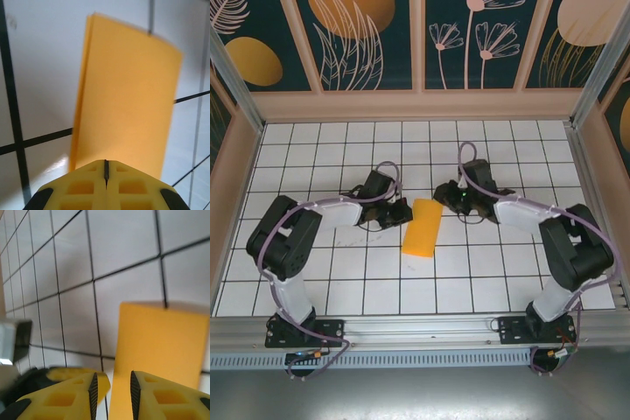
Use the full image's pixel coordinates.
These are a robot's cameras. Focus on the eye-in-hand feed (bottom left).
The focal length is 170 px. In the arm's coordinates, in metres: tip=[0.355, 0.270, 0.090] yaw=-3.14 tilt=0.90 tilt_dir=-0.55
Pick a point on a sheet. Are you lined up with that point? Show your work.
Sheet: at (161, 341)
Going straight down, the gripper lands at: (182, 353)
Offset right in the image ~ -0.020 m
Offset up in the image ~ 0.007 m
Image right, in the arm's axes = (cos(yaw), sin(yaw)) = (cos(-3.14), sin(-3.14)) = (-1.000, -0.002)
Image up, in the arm's axes = (-sin(yaw), cos(yaw)) = (0.002, -1.000)
Move = offset right * image right + offset up * image up = -0.020 * (-1.000, -0.002) + 0.007 * (0.002, -1.000) = (0.020, -0.007) m
Goal = tip + move = (0.355, 0.270) + (0.020, -0.007) = (0.375, 0.263) m
Distance to move = sqrt(0.020**2 + (-0.007)**2) = 0.021 m
Lined up (within 0.02 m)? 0.021 >= 0.02, so no
